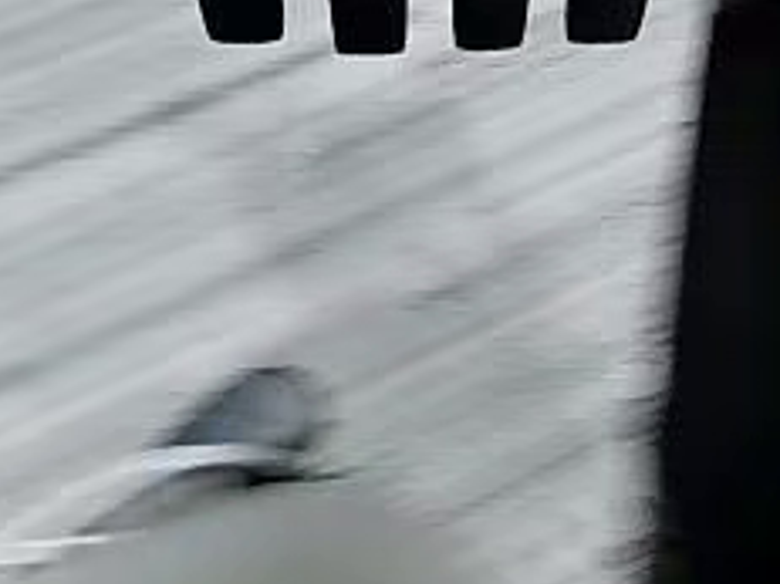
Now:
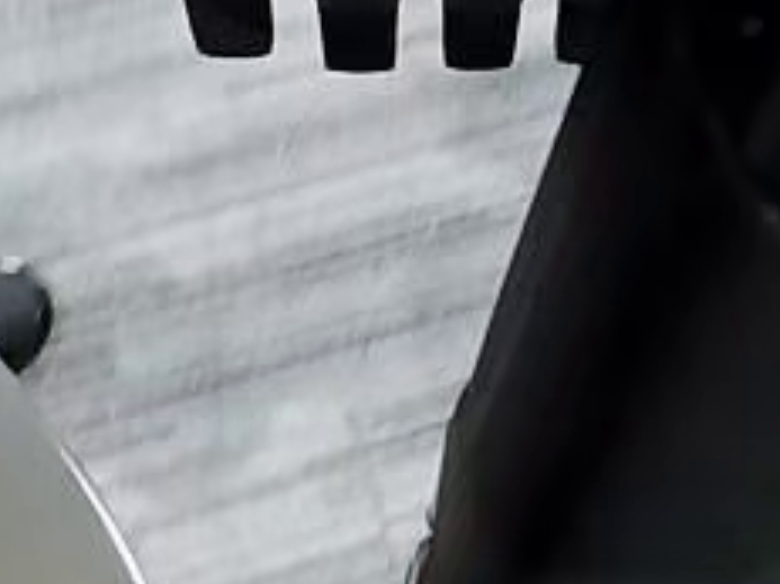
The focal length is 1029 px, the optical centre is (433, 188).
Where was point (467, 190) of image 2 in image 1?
hidden
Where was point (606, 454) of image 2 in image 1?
on the gripper
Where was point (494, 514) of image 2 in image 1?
on the gripper
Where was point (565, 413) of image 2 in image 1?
on the gripper
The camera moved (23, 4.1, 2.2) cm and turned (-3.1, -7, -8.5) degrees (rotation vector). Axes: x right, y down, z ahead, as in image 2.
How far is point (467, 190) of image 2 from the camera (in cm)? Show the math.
Same point in image 1: hidden, so can't triangulate
Estimated depth ≈ 63.5 cm
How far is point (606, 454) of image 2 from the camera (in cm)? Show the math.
Same point in image 1: it moves with the camera, so can't triangulate
Estimated depth ≈ 5.8 cm
